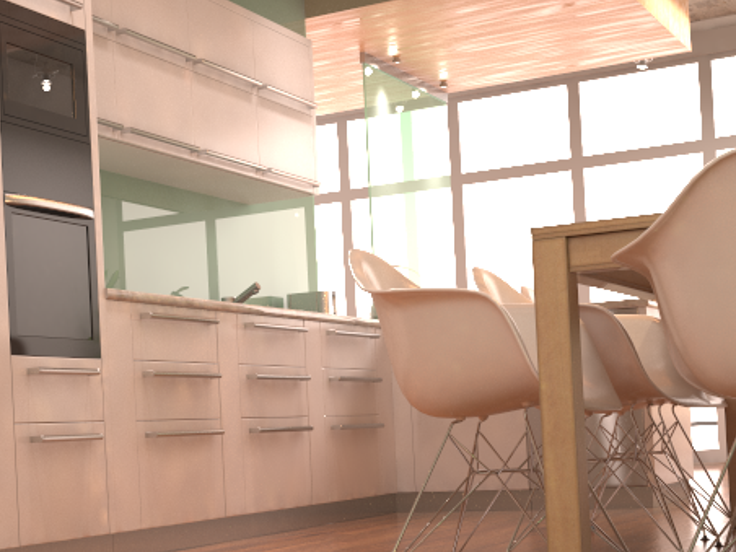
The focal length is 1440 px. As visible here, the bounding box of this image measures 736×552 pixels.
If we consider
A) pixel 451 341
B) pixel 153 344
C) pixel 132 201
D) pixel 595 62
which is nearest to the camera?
pixel 451 341

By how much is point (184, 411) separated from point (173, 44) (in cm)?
163

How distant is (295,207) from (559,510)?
181 inches

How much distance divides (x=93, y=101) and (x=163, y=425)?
1123mm

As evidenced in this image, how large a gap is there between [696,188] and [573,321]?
543mm

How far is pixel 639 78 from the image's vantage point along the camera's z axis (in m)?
11.7

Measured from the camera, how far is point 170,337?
198 inches

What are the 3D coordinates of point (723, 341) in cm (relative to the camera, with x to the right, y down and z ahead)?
(66, 13, 277)

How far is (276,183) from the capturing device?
6.58m

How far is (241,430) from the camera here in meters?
5.42

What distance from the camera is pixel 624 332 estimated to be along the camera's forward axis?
3861mm

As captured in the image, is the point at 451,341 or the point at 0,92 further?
the point at 0,92

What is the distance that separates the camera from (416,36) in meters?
8.42

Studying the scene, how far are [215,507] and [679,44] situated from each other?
5.05 m

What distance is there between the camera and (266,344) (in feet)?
18.6

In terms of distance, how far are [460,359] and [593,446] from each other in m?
3.10

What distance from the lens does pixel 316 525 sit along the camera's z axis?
5.95 m

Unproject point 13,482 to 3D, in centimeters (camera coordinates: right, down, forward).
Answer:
(-105, 61, 415)

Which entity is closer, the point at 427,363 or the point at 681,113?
the point at 427,363

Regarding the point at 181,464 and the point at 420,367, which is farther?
the point at 181,464

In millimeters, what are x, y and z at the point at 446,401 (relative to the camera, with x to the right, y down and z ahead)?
(187, 301, 3449)

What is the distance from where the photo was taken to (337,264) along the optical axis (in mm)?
12622

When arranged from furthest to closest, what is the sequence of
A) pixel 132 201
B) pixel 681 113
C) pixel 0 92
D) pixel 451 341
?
pixel 681 113, pixel 132 201, pixel 0 92, pixel 451 341
